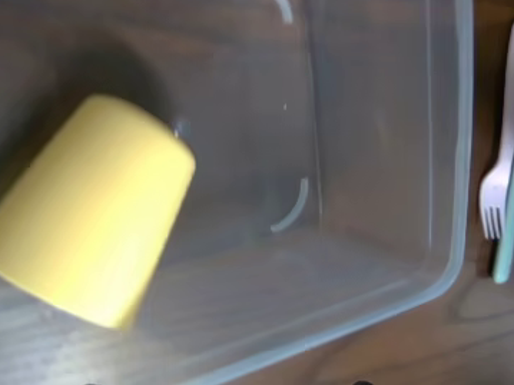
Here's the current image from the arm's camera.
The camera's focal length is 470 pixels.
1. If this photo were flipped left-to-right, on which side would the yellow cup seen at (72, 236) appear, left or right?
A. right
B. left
A
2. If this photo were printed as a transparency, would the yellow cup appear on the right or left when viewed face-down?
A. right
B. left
A
